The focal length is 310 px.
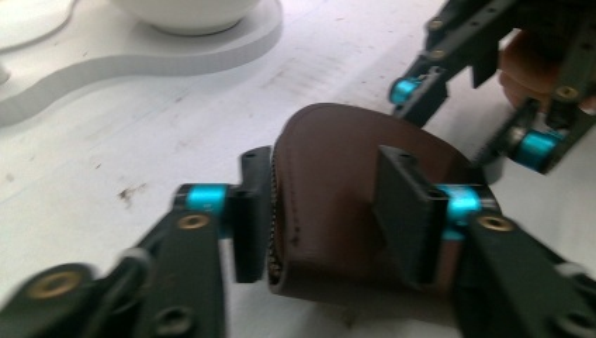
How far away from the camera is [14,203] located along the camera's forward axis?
0.463 feet

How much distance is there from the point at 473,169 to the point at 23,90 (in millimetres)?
237

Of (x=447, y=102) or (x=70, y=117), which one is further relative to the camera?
(x=447, y=102)

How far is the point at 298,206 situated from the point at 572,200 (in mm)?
180

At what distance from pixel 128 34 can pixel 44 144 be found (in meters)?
0.101

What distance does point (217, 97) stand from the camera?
203 millimetres

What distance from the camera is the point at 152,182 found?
0.511 ft

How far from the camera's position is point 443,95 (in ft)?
0.521

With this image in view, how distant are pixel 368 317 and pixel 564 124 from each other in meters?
0.112

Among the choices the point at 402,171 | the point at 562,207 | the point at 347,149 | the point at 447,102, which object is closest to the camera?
the point at 402,171

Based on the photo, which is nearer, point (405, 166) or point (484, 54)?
point (405, 166)

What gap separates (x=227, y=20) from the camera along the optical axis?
0.699ft

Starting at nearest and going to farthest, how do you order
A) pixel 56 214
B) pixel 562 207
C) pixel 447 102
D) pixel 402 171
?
1. pixel 402 171
2. pixel 56 214
3. pixel 562 207
4. pixel 447 102

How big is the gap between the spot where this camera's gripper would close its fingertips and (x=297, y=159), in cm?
1.7

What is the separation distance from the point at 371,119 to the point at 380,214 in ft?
0.187

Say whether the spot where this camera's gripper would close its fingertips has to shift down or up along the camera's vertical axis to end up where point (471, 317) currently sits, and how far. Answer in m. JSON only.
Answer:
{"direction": "down", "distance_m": 0.024}

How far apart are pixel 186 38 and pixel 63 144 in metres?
0.109

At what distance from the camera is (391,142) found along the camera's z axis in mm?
134

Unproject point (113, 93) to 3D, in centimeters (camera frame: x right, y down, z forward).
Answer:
(-12.0, -4.9, 19.6)

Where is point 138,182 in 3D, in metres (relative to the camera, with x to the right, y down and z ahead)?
(-0.082, 0.007, 0.155)

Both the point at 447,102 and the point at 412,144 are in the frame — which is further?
the point at 447,102

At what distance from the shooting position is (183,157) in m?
0.168

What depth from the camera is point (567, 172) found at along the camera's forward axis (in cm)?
19.1

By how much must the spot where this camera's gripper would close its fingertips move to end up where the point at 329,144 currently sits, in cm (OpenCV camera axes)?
(0.2, -1.7, 0.3)

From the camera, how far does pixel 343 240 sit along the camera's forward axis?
0.093m

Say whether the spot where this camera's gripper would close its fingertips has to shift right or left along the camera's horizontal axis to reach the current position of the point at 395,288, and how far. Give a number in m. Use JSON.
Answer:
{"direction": "right", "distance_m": 0.019}

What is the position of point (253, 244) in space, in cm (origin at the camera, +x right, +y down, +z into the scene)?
(-1.2, 2.0, 8.1)
